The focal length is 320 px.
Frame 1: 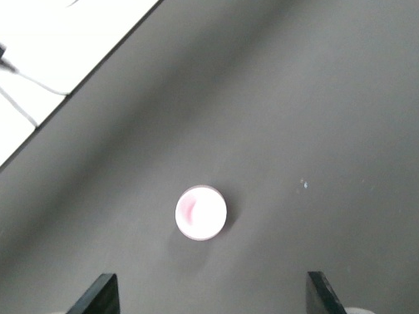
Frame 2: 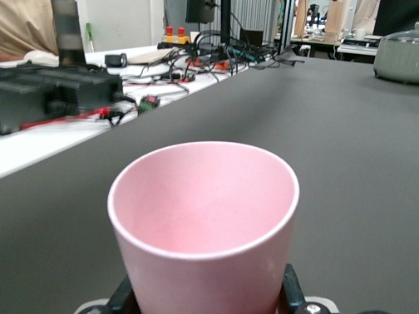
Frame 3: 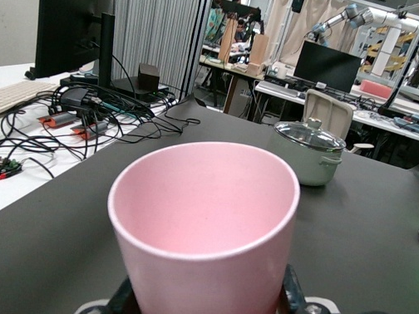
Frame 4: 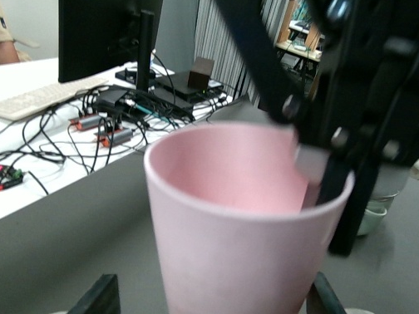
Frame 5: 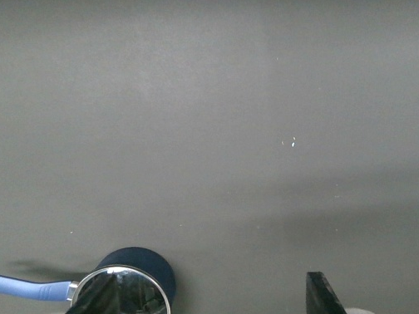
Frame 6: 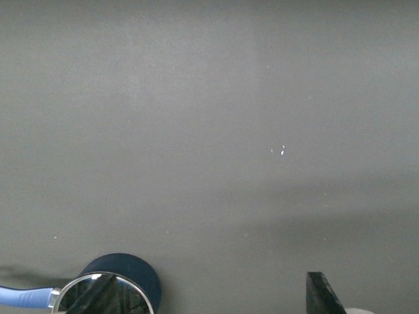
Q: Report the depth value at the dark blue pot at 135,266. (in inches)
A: 23.3 in
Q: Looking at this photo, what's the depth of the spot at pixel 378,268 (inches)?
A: 22.9 in
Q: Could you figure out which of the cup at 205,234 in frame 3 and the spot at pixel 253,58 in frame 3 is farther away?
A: the spot at pixel 253,58 in frame 3
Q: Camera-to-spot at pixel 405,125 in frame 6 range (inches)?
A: 21.2 in
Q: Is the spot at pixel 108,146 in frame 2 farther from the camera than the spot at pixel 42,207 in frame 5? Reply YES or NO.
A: NO
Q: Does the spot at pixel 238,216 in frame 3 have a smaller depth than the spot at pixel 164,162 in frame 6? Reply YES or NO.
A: YES
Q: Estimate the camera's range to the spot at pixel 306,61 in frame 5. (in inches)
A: 21.1 in
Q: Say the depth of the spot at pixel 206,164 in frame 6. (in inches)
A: 22.6 in
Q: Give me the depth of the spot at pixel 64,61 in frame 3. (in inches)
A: 39.4 in
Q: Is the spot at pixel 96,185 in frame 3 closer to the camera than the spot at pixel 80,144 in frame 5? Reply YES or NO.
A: NO
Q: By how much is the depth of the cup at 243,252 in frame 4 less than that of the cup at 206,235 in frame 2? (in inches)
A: 2.7 in
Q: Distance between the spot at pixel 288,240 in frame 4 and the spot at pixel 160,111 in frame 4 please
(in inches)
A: 40.7 in
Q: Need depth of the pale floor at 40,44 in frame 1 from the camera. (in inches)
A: 24.7 in
